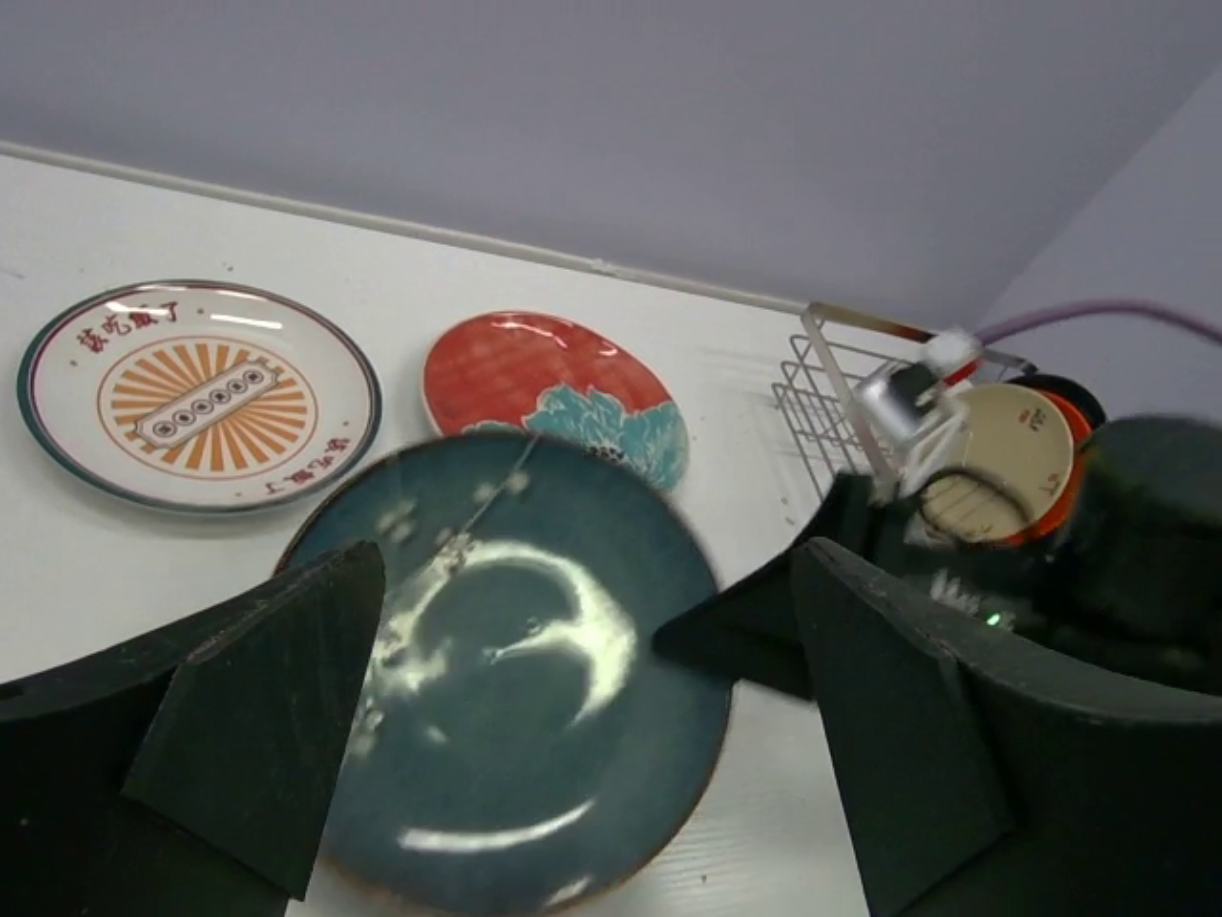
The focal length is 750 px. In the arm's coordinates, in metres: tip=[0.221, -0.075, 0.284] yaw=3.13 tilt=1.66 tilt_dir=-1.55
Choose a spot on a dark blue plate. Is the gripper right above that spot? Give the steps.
Dark blue plate: pixel (531, 755)
Where the gripper would land: (395, 869)
Gap right in the image ≈ 0.046 m
Gap up in the image ≈ 0.047 m
Image right, in the arm's axes = (cos(yaw), sin(yaw)) = (cos(3.13), sin(3.13)) = (-1.000, 0.012)
Image up, in the arm's axes = (-sin(yaw), cos(yaw)) = (-0.012, -1.000)
Move = gap right × image right + gap up × image up = 0.046 × (-1.000, 0.012) + 0.047 × (-0.012, -1.000) = (-0.047, -0.046) m
New position = tip + move = (0.221, -0.075) + (-0.047, -0.046) = (0.174, -0.121) m
Length of the move = √((-0.047)² + (-0.046)²) = 0.066 m
Lined up (within 0.02 m)? 0.066 ≥ 0.02, so no
